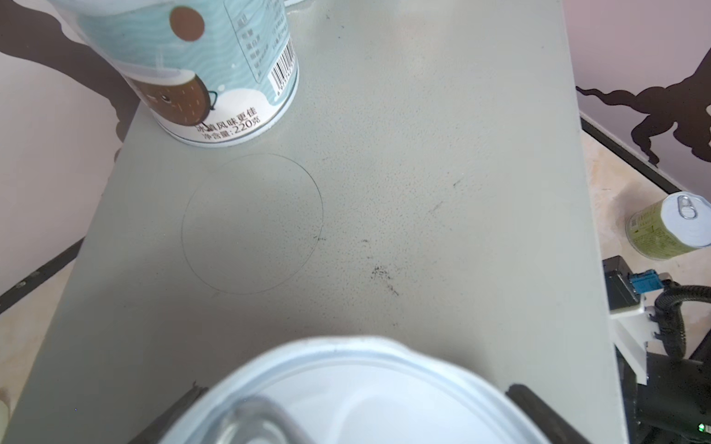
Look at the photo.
What depth would a depth sensor at the camera report for the counter at x=434, y=182 (centimetres)? Leave out the unit.

13

Measure the surface at x=707, y=43 to the counter at x=434, y=182, straight line. (in centimetres) Leave out the unit.

56

If I'm looking through this camera, how far away is the surface at x=169, y=86 (centimetres)? Leave out the unit.

11

